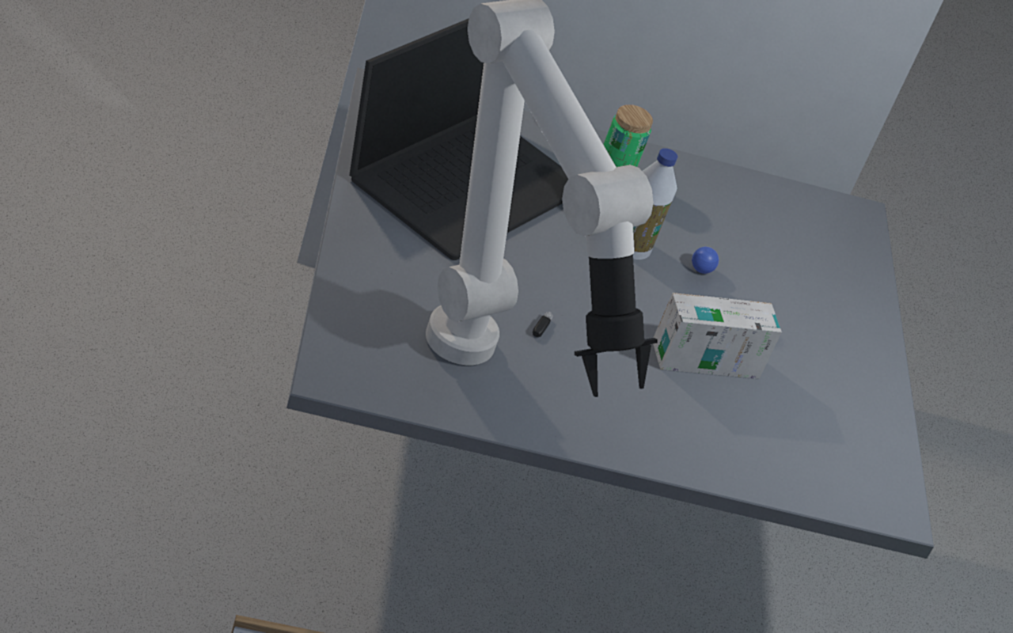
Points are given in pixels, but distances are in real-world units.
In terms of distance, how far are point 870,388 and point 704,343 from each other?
307mm

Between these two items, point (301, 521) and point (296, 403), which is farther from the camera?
point (301, 521)

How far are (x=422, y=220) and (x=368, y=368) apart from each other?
0.353 metres

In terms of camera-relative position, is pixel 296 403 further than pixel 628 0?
No

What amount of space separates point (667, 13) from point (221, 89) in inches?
46.72

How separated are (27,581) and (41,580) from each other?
2.3cm

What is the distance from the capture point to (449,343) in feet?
9.547

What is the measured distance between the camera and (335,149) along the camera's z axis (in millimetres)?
3811

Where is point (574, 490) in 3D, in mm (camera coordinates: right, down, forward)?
(125, 322, 3723)

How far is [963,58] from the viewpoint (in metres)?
5.320

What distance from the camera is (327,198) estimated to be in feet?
12.751

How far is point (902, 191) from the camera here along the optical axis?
4.766 m

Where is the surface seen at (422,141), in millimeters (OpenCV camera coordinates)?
(-137, -285, 3284)

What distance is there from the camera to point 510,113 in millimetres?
2743

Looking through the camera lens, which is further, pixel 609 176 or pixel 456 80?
pixel 456 80

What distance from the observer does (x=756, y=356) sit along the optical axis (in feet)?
10.021

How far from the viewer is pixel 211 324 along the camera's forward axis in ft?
12.452
